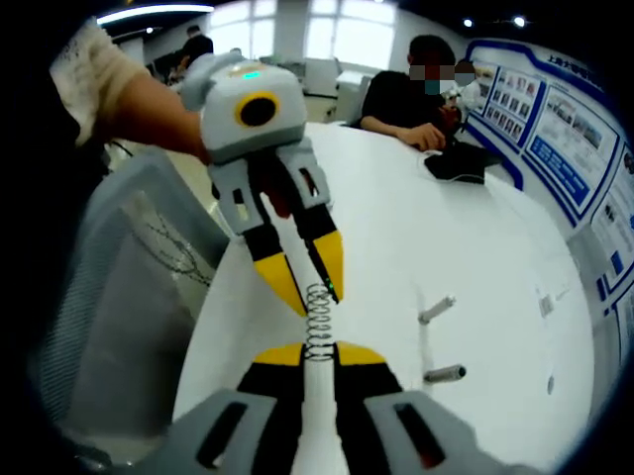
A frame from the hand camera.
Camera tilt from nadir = 40°
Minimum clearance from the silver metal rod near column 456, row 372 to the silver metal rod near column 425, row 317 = 0.058 m
